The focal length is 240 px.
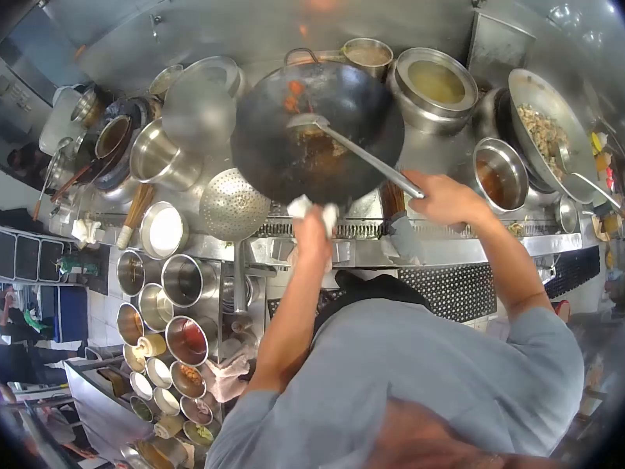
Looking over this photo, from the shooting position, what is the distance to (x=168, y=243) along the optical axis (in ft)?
2.14

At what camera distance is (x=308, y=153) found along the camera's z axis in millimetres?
641

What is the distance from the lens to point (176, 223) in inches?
25.56

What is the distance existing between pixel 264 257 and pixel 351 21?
3.469 feet

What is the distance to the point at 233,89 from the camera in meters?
0.75

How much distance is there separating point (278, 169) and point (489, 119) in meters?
0.81

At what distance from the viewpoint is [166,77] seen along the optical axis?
0.77 meters

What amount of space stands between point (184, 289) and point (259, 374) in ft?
1.55

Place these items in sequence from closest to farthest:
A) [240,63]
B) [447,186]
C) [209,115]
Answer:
[447,186] → [209,115] → [240,63]

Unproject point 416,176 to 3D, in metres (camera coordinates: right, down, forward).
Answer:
(0.168, -0.091, 0.352)

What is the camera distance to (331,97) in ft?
1.98

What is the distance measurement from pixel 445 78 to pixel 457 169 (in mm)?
437

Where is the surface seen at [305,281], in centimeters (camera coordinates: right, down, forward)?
(-1.2, 7.9, 40.5)

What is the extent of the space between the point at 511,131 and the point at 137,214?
1430mm

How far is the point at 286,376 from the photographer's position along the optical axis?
1.122ft

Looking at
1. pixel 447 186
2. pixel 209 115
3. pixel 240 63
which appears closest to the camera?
pixel 447 186

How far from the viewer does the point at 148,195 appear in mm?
761

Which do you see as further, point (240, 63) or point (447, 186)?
point (240, 63)

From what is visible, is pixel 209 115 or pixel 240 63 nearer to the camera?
pixel 209 115

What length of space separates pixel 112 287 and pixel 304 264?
2.09 metres

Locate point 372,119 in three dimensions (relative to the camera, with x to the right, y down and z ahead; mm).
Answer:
(160, -298, 563)

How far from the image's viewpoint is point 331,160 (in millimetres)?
639
